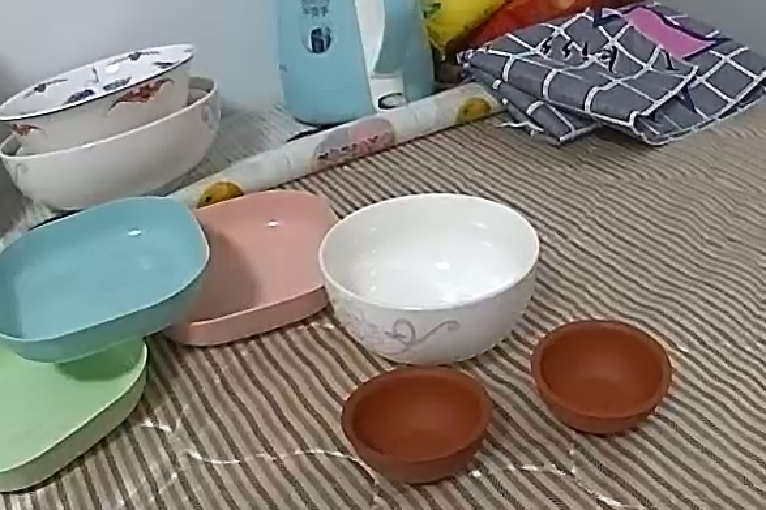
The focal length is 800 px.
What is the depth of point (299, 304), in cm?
47.7
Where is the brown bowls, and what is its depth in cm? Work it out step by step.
Pixel: (418, 424)
Endpoints: (342, 426), (488, 426)
Apparent span = 488 - 342 = 146 px
True span ≈ 7.1 cm
Distance from the camera = focal length * true span / apparent span = 800 * 7.1 / 146 = 38.9 cm
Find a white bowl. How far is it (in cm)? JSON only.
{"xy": [431, 277], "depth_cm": 49.5}
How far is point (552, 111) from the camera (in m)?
0.681
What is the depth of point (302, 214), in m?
0.570
